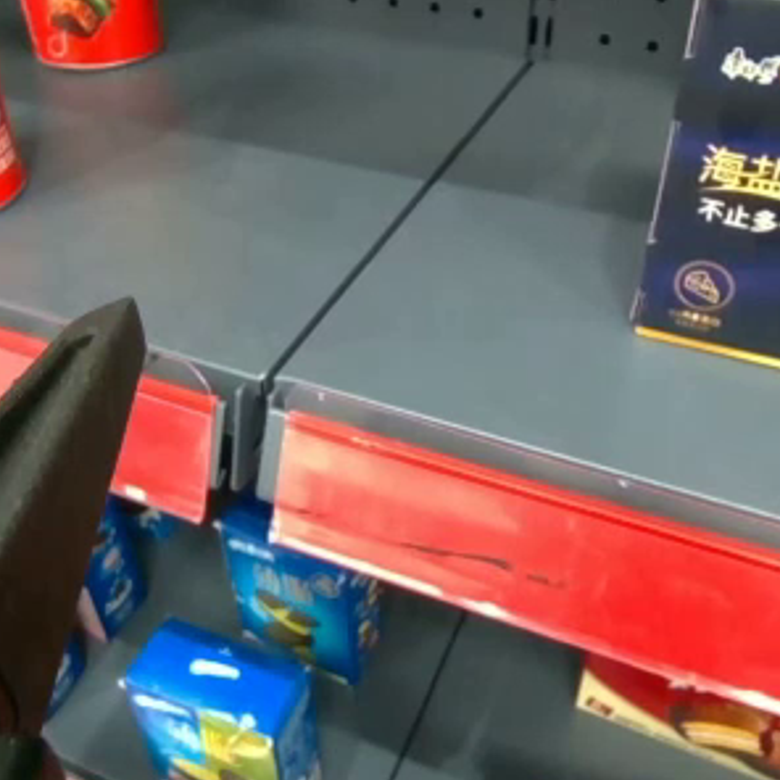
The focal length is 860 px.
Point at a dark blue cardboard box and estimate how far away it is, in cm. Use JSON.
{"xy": [220, 696], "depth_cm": 51.4}
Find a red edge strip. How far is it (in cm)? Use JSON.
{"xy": [660, 594], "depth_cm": 22.4}
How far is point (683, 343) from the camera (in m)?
0.27
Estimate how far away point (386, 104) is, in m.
0.43
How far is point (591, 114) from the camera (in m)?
0.42
